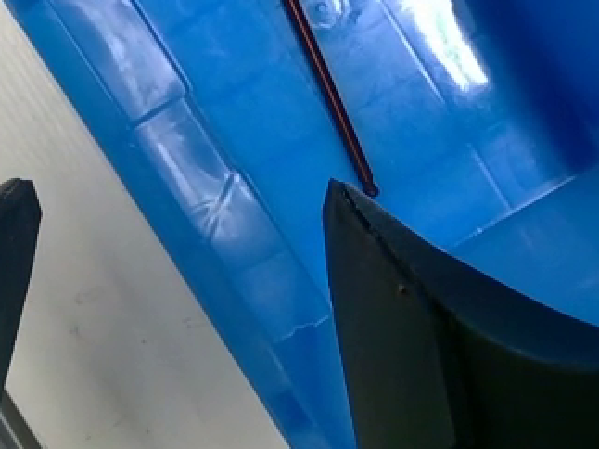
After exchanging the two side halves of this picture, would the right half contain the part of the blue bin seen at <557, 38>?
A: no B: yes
A
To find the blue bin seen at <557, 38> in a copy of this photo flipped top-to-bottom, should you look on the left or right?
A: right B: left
A
